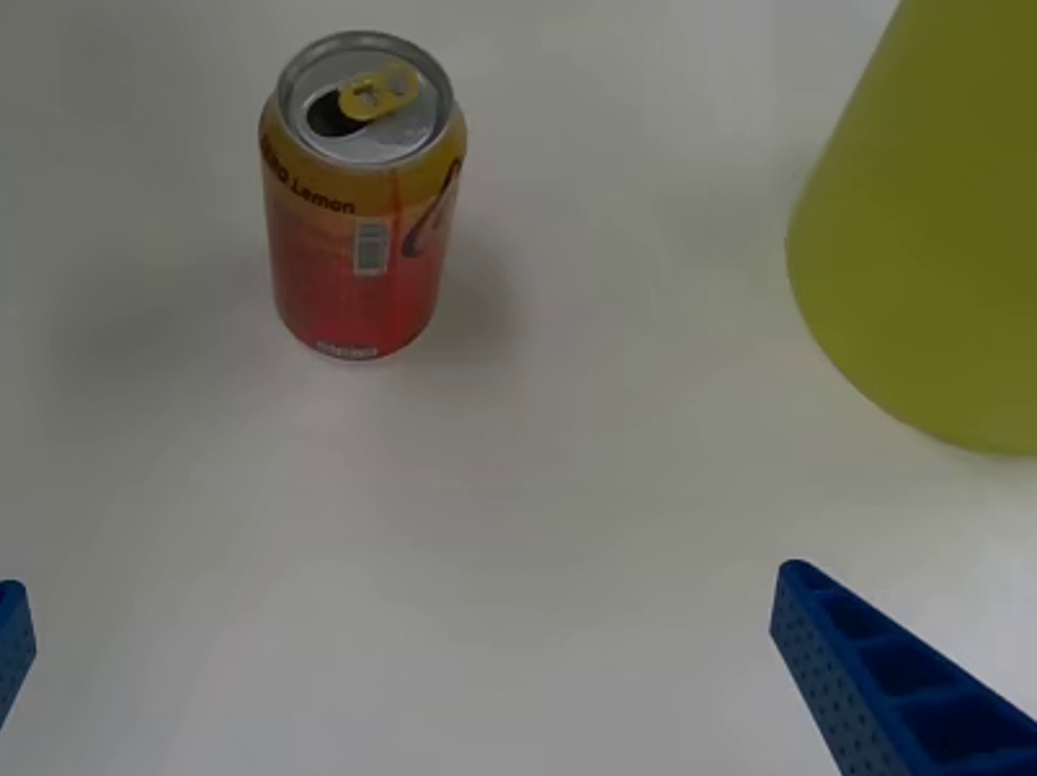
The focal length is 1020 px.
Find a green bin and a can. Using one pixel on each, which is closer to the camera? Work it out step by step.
Green bin: pixel (935, 199), depth ≈ 33.4 cm
Can: pixel (365, 199), depth ≈ 30.1 cm
Comparison: 30.1 < 33.4
Closer: can
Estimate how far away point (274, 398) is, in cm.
38.5
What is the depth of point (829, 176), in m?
0.404
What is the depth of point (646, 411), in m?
0.396
